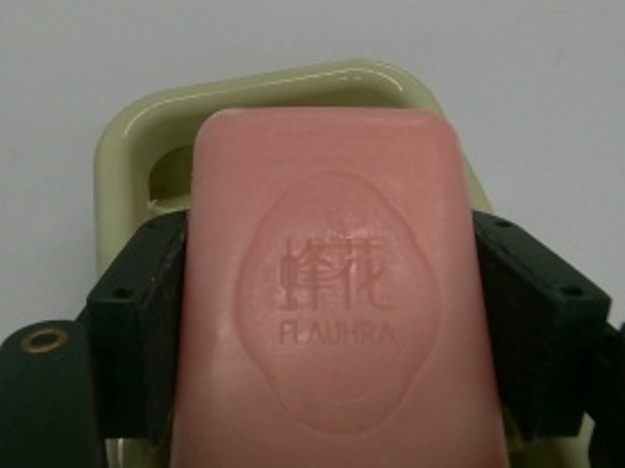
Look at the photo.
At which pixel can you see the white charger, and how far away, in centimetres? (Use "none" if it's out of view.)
none
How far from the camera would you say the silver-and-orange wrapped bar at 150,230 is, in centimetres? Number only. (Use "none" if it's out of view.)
none
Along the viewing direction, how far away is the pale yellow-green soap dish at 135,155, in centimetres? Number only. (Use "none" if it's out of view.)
11.4
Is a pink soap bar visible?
yes
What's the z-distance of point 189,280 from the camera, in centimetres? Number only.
7.5
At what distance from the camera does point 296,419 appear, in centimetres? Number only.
6.6
